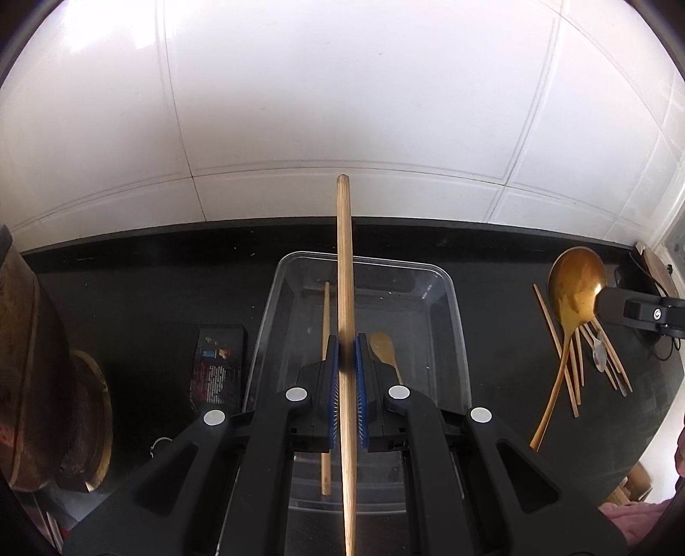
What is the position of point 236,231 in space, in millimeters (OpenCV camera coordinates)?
(-129, -61, 301)

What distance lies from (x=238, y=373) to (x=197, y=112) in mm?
259

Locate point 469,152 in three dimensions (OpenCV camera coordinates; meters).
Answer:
(0.154, -0.156, 0.265)

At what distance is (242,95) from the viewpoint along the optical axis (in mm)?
183

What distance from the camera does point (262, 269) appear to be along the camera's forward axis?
1.025ft

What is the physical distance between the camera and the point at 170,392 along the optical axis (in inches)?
8.30

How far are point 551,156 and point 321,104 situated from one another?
0.330 m

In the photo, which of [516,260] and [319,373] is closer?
[319,373]

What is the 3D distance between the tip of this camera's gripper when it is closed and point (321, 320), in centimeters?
15.0

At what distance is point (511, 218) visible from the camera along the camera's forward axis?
36.0cm

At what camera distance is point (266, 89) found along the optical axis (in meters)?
0.184

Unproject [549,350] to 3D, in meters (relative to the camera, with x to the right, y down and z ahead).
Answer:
(0.283, 0.093, 0.269)

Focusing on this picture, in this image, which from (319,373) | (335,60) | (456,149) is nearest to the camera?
(319,373)

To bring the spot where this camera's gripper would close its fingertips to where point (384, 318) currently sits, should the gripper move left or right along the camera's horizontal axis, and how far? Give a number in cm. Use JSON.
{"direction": "right", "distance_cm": 4.6}

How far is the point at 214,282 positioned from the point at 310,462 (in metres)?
0.225

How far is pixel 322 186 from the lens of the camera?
0.287 m

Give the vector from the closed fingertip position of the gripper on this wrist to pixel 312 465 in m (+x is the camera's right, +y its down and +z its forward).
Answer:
(-0.027, 0.131, 0.064)

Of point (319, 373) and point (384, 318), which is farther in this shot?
point (384, 318)

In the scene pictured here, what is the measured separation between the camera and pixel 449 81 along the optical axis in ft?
0.629

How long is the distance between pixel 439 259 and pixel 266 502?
340 mm

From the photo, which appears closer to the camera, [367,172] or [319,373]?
[319,373]

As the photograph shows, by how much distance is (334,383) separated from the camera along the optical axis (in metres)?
0.088

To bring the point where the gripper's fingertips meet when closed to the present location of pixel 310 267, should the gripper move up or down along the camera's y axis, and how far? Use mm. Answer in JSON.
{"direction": "up", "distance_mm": 50}

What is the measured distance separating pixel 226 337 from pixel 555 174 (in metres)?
0.514

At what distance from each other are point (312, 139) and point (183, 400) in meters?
0.295

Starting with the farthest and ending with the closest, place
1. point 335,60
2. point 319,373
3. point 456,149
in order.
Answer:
point 456,149 → point 335,60 → point 319,373

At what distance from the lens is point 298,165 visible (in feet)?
0.854
